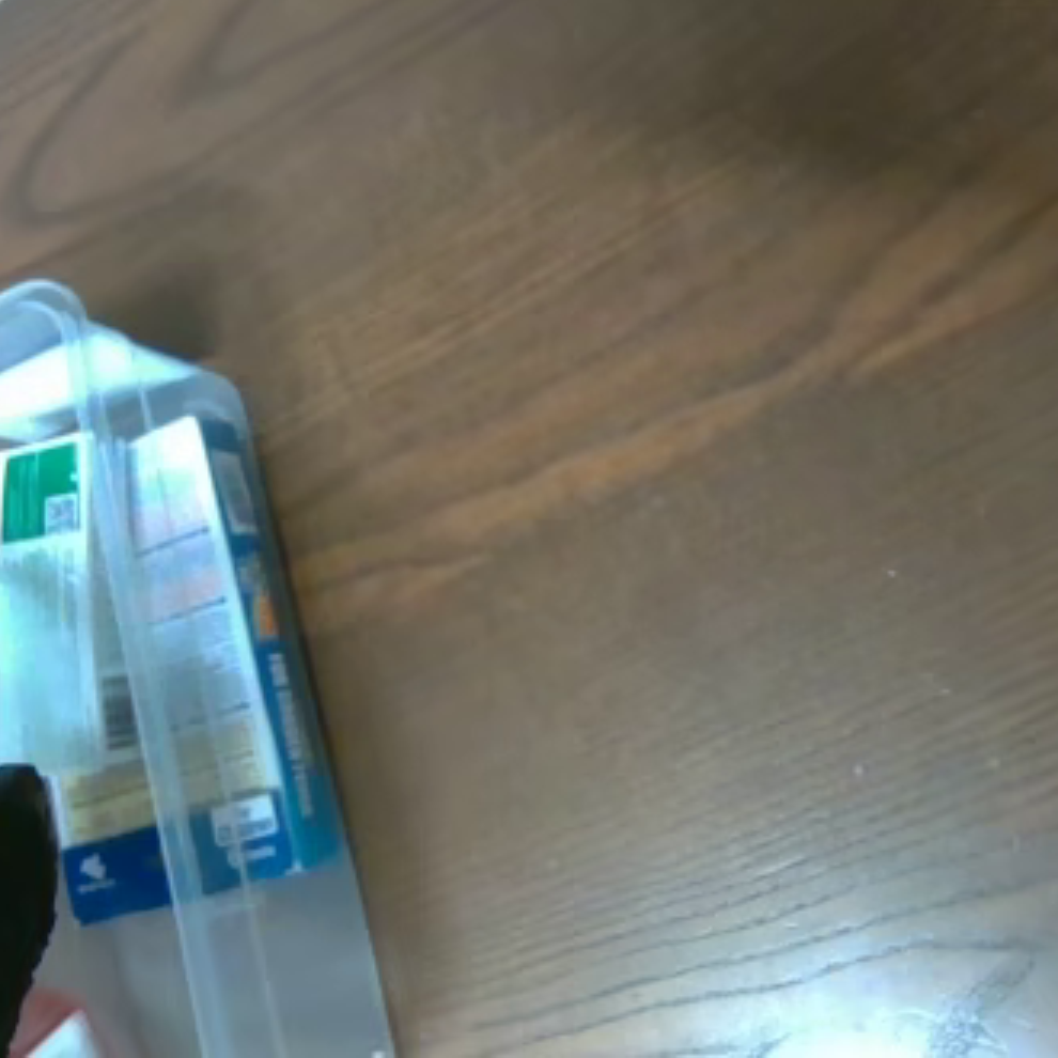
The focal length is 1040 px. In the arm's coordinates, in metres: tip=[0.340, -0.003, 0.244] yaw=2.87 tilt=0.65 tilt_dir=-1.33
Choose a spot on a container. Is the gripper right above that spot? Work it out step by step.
Container: pixel (229, 973)
Spot straight below the gripper: (845, 682)
Gap right in the picture ≈ -0.187 m
Gap up in the picture ≈ -0.095 m
Picture right, in the arm's axes = (cos(yaw), sin(yaw)) = (cos(2.87), sin(2.87)) = (-0.963, 0.268)
Picture up, in the arm's axes = (-sin(yaw), cos(yaw)) = (-0.268, -0.963)
Move = gap right × picture right + gap up × picture up = -0.187 × (-0.963, 0.268) + (-0.095) × (-0.268, -0.963) = (0.206, 0.041) m
New position = tip + move = (0.340, -0.003) + (0.206, 0.041) = (0.546, 0.038) m
Length of the move = √(0.206² + 0.041²) = 0.210 m
Lined up (within 0.02 m)? 0.210 ≥ 0.02, so no
